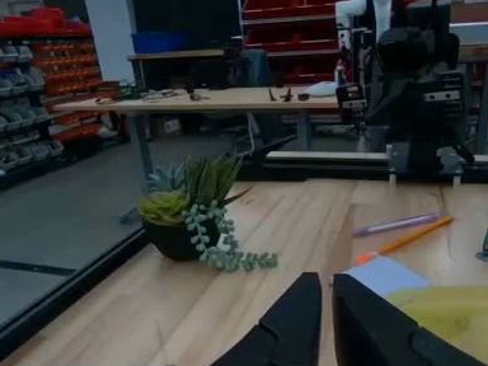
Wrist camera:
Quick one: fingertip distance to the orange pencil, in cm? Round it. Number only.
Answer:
39
